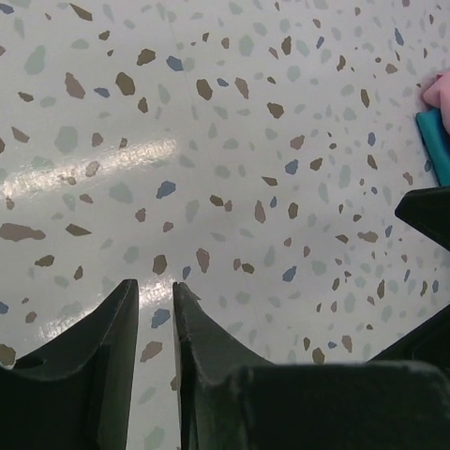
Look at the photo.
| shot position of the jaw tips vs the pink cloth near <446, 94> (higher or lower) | lower |
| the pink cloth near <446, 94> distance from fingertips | 45.0 centimeters |
